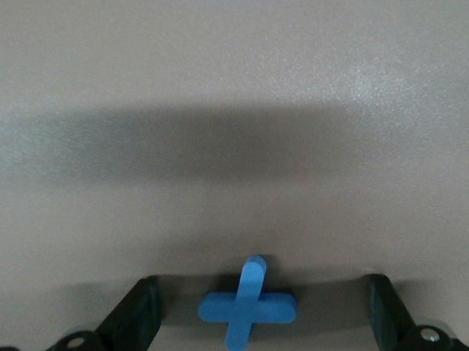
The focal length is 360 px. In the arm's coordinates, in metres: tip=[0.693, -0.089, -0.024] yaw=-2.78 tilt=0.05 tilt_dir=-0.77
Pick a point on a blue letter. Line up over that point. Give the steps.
Blue letter: at (246, 307)
Where the gripper would land: (265, 283)
Offset right in the image ~ -0.004 m
Offset up in the image ~ 0.003 m
Image right, in the arm's axes = (cos(yaw), sin(yaw)) = (cos(-2.78), sin(-2.78)) = (-0.935, -0.354)
Image up, in the arm's axes = (-sin(yaw), cos(yaw)) = (0.354, -0.935)
Move = offset right * image right + offset up * image up = -0.004 * (-0.935, -0.354) + 0.003 * (0.354, -0.935) = (0.005, -0.001) m
Goal = tip + move = (0.693, -0.089) + (0.005, -0.001) = (0.698, -0.090) m
Distance to move = sqrt(0.005**2 + (-0.001)**2) = 0.005 m
Lined up before the move (within 0.02 m)? 0.005 < 0.02, so yes
